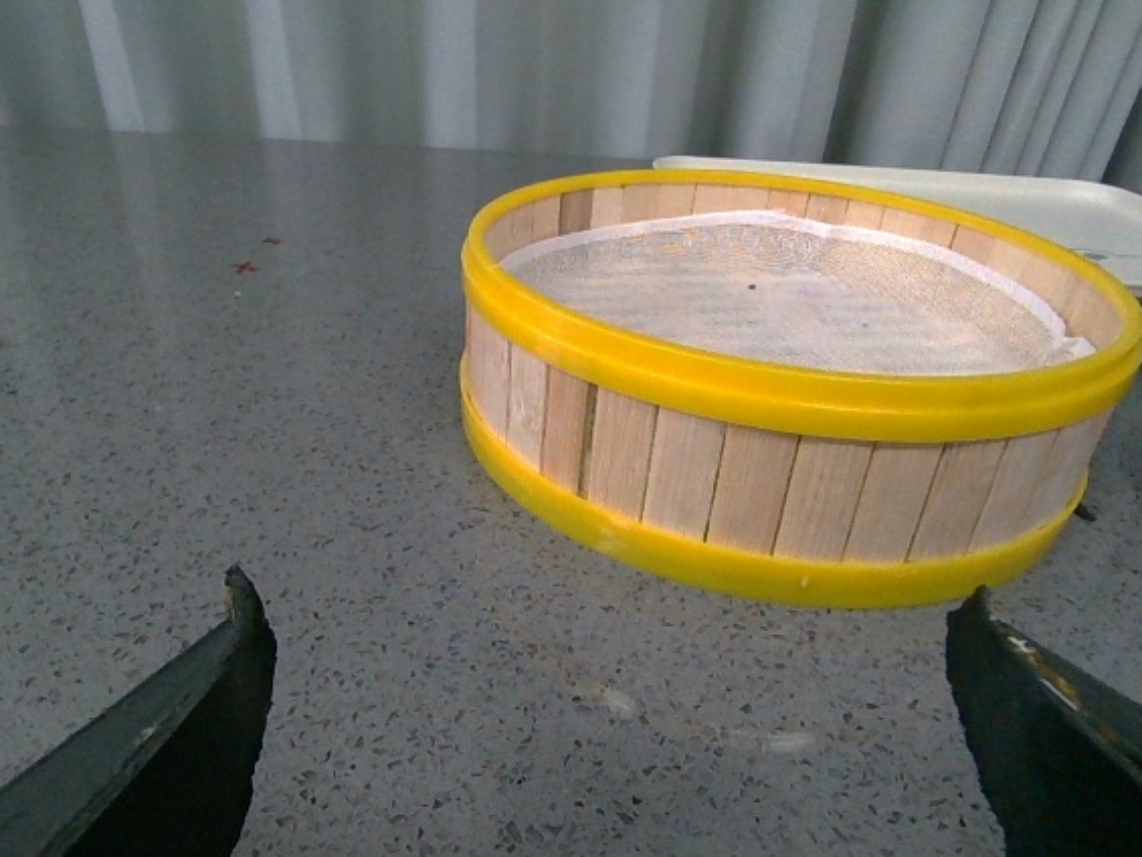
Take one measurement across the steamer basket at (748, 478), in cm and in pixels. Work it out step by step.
Actual size ≈ 18.1 cm
Opposite edges: (467, 326), (1094, 447)
Size in the image = sqrt((1094 - 467)^2 + (447 - 326)^2) = 639 px
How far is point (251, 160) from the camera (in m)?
0.665
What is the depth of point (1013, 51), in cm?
65.8
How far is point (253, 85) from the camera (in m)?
0.705
